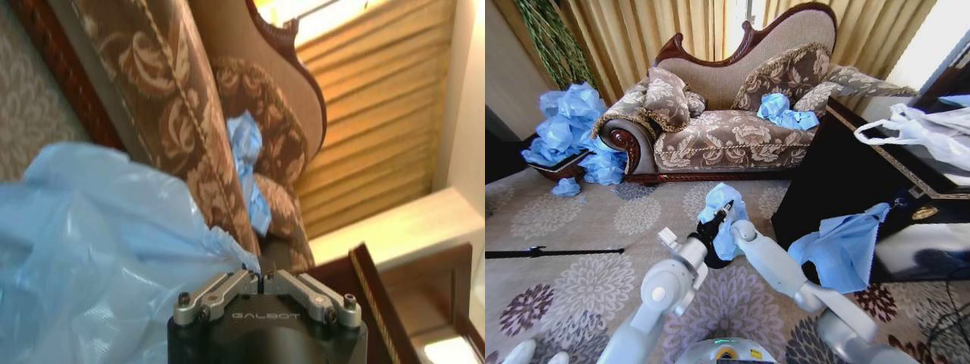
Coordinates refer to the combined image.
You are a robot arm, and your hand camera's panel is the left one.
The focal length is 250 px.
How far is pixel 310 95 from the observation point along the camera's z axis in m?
1.800

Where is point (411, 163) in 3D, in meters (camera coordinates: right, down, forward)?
(1.935, -0.182, 2.863)

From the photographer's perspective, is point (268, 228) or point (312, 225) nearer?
point (268, 228)

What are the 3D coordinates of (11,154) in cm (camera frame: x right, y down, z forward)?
(-60.4, -5.6, 63.0)

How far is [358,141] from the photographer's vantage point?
8.829 ft

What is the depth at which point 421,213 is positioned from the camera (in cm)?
260.6

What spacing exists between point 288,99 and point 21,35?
1380mm

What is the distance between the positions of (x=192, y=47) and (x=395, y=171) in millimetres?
2882

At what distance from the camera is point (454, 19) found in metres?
2.186

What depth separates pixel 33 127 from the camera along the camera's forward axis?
0.706 m

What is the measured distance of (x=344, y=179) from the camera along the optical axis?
2917 millimetres

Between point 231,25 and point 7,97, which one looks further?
point 231,25

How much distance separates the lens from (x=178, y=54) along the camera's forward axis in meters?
0.689

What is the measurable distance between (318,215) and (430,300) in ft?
4.272

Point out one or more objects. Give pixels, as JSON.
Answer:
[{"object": "blue film", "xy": [91, 250]}]

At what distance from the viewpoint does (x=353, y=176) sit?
9.535 feet

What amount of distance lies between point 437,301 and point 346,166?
1340 millimetres
